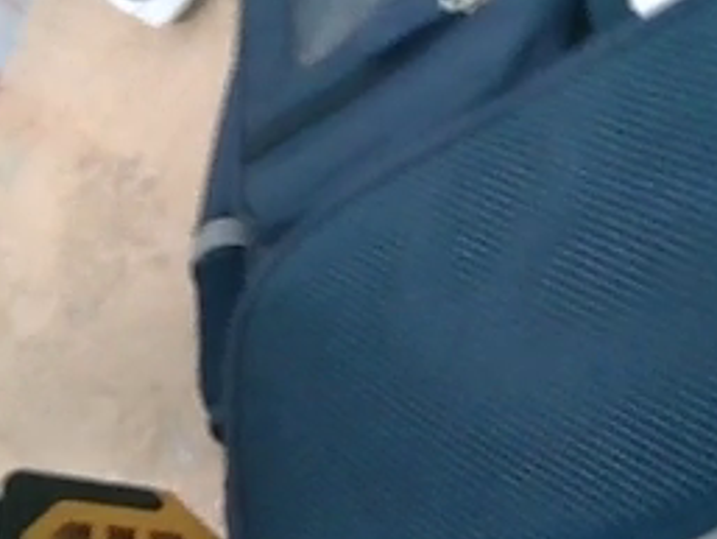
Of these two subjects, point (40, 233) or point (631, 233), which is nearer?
point (631, 233)

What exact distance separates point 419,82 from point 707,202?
10.4 centimetres

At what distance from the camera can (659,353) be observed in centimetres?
19.0

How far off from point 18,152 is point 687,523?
57.5 centimetres

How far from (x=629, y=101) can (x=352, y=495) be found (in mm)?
99

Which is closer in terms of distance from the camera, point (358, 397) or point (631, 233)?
point (631, 233)

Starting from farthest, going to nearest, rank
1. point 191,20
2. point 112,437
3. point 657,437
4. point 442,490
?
1. point 191,20
2. point 112,437
3. point 442,490
4. point 657,437

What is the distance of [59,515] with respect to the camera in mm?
251

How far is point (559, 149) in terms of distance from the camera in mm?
228

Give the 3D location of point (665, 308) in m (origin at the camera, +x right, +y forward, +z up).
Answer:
(0.055, 0.193, -0.007)

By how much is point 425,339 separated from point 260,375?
53 mm

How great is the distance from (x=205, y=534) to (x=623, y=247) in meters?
0.13

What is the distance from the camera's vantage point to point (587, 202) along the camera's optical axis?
0.22 metres

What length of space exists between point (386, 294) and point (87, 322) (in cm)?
31.7

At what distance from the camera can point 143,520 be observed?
26.3cm

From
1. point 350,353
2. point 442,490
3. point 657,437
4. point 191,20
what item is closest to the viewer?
point 657,437

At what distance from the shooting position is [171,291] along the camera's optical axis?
0.49 metres

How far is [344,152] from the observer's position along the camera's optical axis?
0.29m

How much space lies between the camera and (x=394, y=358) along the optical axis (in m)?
0.24

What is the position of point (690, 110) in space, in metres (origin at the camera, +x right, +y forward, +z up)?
(0.063, 0.209, 0.030)

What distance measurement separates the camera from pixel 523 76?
26.0cm

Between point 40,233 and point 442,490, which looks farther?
point 40,233

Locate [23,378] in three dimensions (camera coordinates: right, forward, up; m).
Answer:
(-0.168, 0.561, -0.055)
